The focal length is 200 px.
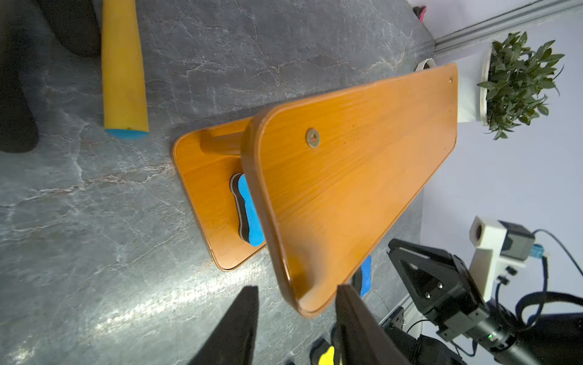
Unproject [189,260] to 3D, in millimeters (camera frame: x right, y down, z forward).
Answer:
(-99, 71, 195)

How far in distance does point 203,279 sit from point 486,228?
30.6 centimetres

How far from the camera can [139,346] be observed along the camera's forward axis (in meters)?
0.173

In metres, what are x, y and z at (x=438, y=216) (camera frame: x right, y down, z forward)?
(0.477, 0.111, 0.674)

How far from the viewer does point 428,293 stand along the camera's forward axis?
25.2 centimetres

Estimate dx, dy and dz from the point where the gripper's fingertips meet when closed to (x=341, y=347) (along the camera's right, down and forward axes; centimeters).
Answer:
(1.7, 0.7, -2.0)

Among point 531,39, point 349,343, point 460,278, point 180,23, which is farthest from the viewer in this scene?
point 531,39

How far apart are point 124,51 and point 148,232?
0.127 meters

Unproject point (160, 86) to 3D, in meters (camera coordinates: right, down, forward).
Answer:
(-0.111, -0.073, 0.170)

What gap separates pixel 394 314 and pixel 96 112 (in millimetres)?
674

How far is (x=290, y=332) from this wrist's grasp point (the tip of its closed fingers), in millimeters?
249

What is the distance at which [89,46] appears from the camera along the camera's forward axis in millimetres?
131

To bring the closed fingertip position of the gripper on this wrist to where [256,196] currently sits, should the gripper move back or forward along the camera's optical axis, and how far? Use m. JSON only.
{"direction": "back", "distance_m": 0.017}

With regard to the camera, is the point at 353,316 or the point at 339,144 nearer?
the point at 353,316

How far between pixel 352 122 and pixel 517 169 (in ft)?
2.320

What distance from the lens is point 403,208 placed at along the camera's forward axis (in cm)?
16.8

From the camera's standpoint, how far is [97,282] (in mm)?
153

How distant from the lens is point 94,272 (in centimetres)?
15.1

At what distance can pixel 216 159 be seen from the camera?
0.652 feet

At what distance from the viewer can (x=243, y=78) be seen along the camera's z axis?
0.217 meters

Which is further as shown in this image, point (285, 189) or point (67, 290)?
point (67, 290)

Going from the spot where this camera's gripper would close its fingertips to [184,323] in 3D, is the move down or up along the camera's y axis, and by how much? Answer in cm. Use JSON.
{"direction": "down", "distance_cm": 7.8}

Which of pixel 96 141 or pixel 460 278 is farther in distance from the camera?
pixel 460 278

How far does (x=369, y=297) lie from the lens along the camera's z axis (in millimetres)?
445

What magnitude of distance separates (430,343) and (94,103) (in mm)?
635

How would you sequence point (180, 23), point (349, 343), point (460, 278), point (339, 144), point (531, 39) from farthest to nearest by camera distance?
1. point (531, 39)
2. point (460, 278)
3. point (180, 23)
4. point (339, 144)
5. point (349, 343)

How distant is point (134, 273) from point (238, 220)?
0.093 m
